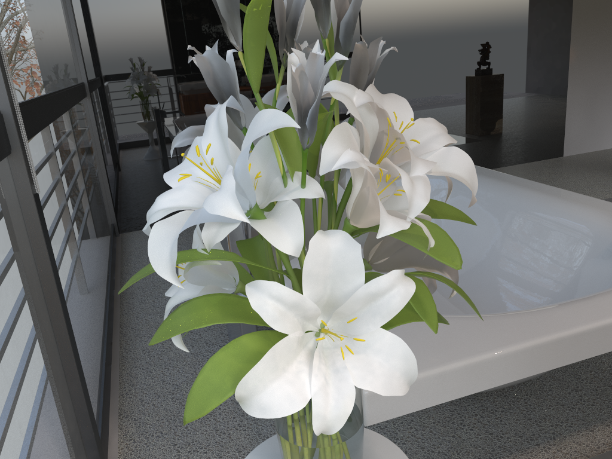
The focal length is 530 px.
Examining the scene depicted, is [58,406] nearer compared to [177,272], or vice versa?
[58,406]

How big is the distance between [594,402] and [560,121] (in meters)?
3.78

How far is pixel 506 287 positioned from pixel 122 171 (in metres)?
2.73

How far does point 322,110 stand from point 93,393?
6.57 ft

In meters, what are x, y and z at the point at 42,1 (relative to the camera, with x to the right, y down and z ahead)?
(-1.74, -1.47, 3.50)

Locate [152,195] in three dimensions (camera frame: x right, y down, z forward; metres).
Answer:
(-1.12, -0.21, 3.88)

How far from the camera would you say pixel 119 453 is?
5.44 ft

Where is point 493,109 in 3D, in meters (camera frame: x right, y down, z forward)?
(1.63, -1.00, 4.60)

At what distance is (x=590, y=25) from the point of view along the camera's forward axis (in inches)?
184

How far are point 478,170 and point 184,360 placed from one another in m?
1.66

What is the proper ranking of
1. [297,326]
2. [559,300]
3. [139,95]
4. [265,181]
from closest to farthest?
[297,326], [265,181], [559,300], [139,95]

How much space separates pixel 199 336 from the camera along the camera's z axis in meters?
2.32

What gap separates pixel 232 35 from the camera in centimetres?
60

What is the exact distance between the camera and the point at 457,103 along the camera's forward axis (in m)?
4.47

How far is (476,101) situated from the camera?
4.52 m

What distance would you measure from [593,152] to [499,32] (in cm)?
158

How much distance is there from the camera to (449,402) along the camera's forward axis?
1755 millimetres

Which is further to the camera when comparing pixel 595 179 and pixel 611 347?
pixel 595 179

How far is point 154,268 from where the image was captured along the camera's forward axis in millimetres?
521

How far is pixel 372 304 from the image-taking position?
0.58 meters

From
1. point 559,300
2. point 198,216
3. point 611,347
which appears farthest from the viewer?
point 559,300

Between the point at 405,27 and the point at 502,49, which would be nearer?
the point at 405,27

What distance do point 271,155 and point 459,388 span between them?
73cm
